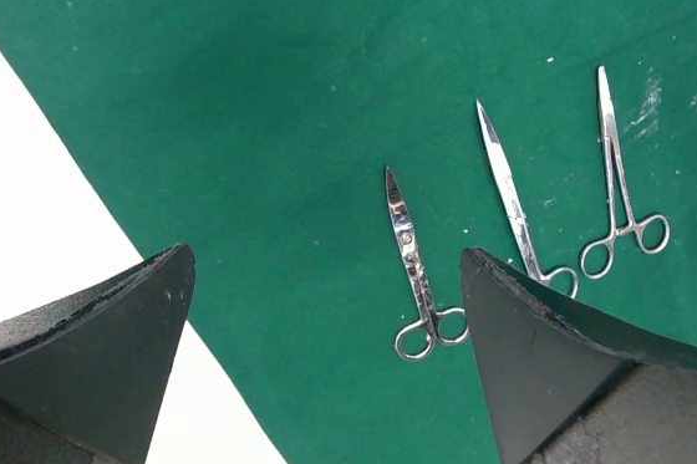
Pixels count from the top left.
left or right the scissors at 428,322 = right
the scissors at 428,322 distance from viewpoint = 31 cm
